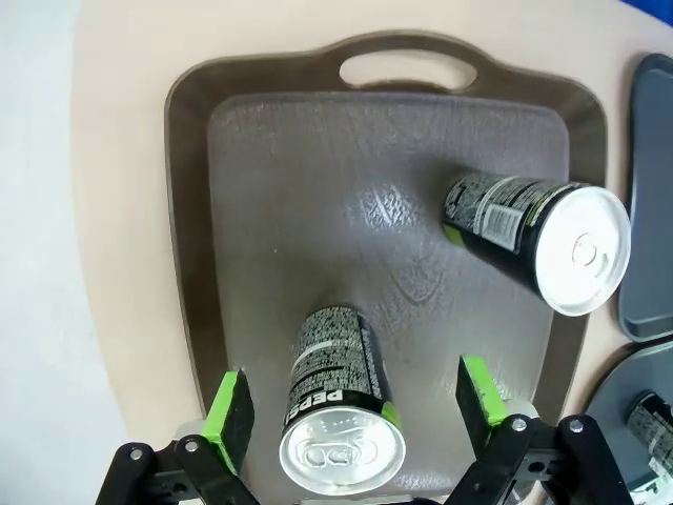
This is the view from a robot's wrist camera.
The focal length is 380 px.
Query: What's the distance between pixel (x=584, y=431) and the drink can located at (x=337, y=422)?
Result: roughly 9.0 centimetres
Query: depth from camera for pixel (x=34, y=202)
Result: roughly 21.2 centimetres
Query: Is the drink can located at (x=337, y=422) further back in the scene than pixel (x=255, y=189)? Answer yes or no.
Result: no
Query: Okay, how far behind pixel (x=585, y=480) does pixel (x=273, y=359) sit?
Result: roughly 19.4 centimetres
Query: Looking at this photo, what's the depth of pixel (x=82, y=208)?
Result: roughly 21.9 centimetres
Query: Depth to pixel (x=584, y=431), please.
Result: roughly 8.3 centimetres
